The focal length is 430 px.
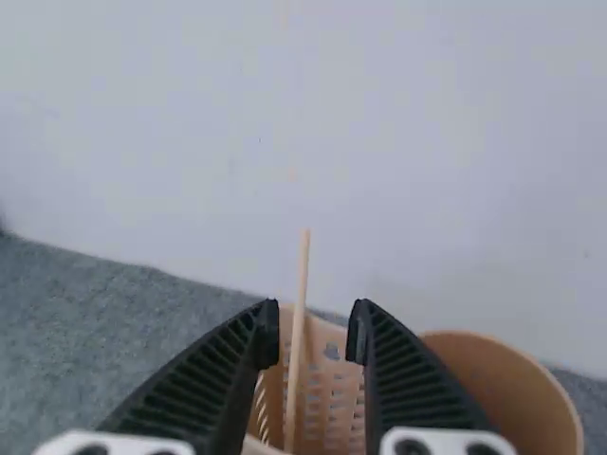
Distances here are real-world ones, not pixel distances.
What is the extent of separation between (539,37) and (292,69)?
0.473 ft

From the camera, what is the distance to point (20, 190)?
1.534ft

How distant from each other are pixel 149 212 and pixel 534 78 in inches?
13.40

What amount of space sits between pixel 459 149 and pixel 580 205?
0.296 ft

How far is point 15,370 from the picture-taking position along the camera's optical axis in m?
0.372

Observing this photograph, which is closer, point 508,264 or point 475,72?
point 475,72

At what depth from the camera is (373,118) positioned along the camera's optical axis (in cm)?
29.3

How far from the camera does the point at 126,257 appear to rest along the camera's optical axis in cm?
46.3

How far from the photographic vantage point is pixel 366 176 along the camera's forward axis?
32.6 cm

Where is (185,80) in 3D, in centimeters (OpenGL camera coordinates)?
(-8.2, 10.4, -31.3)

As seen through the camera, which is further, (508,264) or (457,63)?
(508,264)

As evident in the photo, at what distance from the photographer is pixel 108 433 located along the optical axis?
7.4cm

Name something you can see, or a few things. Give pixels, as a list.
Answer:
- paper cup (493, 389)

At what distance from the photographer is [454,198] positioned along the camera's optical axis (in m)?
0.318

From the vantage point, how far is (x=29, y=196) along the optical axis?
1.532 feet

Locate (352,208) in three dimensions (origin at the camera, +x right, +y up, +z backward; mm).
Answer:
(44, 12, -351)

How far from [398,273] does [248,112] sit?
0.625 feet
